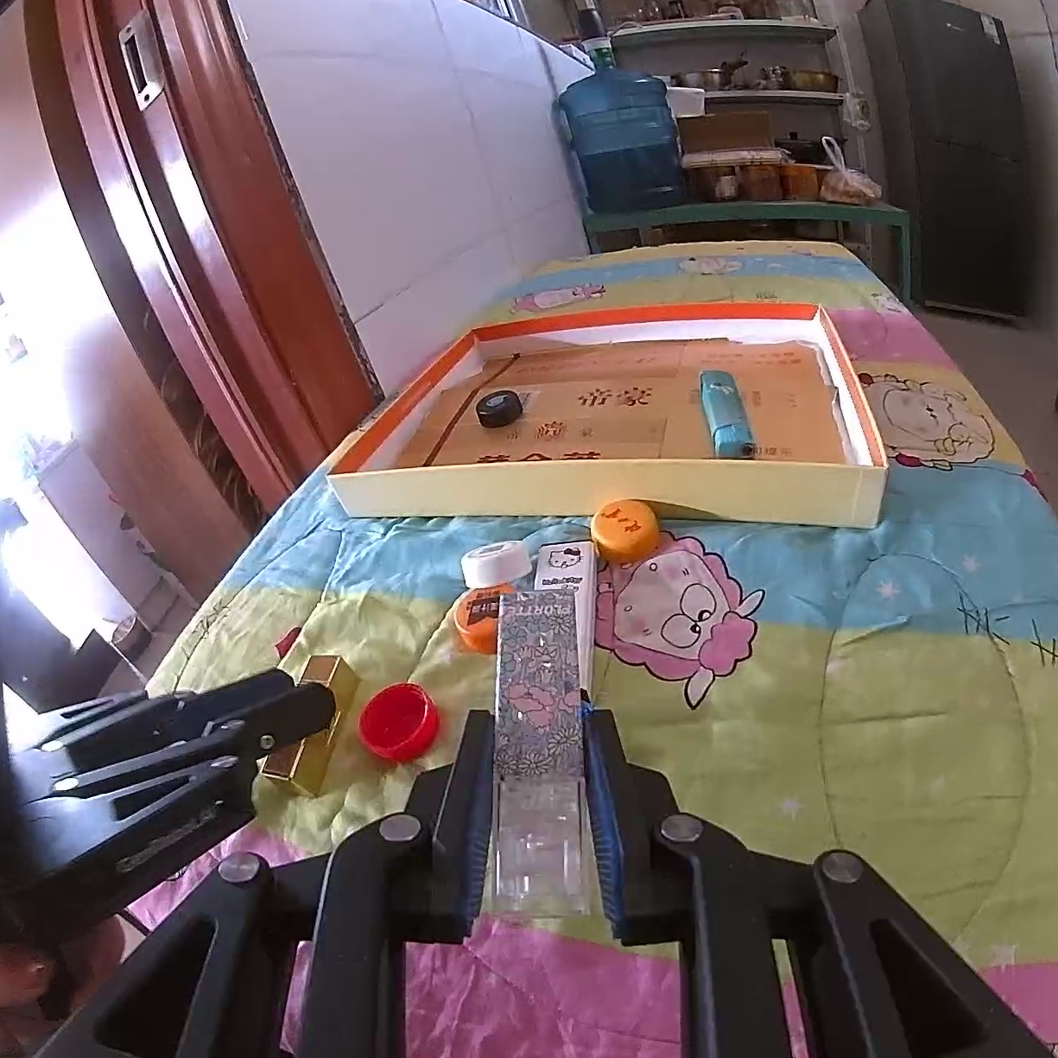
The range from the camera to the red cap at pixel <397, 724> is 196 mm.
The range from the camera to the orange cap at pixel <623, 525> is 231 mm.
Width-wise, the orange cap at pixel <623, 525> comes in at 29 mm.
